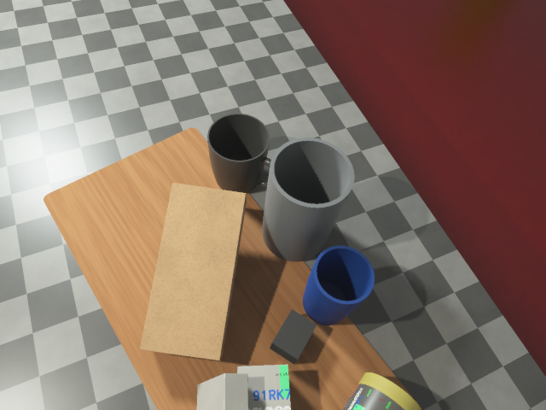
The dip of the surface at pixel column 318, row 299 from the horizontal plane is 89 degrees.
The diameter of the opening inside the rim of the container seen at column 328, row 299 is 6 cm.
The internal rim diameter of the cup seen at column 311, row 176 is 8 cm.
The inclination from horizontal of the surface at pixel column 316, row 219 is 90 degrees.
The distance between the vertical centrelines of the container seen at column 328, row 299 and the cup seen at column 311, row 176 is 11 cm.
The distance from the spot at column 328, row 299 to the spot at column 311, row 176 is 17 cm.
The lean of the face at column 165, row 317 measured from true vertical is 71 degrees.
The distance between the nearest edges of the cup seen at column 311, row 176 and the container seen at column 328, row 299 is 3 cm.
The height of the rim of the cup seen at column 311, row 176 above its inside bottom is 15 cm.
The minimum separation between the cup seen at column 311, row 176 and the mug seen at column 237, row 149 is 1 cm.
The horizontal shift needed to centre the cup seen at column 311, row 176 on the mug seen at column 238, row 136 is 12 cm.
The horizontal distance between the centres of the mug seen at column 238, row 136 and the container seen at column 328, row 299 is 23 cm.
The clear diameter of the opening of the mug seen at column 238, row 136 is 8 cm.
